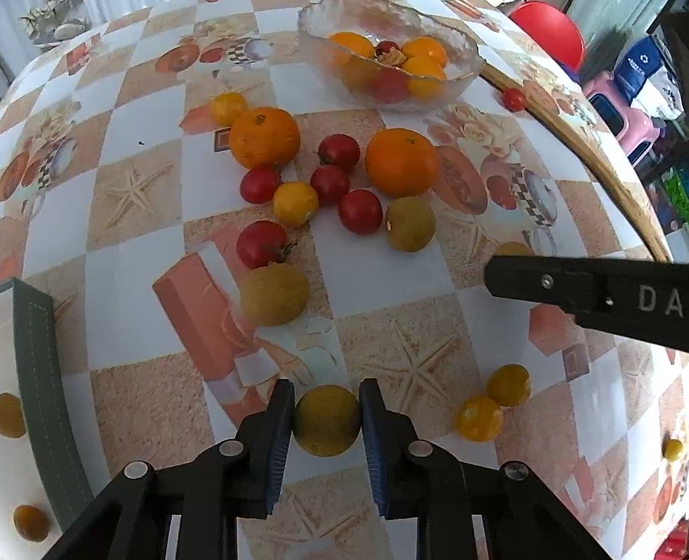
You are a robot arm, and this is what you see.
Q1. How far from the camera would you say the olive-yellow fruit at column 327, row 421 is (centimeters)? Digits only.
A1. 10.0

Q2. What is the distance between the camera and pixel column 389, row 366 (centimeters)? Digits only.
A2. 13.8

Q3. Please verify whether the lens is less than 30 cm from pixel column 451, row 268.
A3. Yes

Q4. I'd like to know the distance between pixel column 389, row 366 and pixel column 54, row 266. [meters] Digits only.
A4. 0.197

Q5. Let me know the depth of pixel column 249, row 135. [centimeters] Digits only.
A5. 13.9

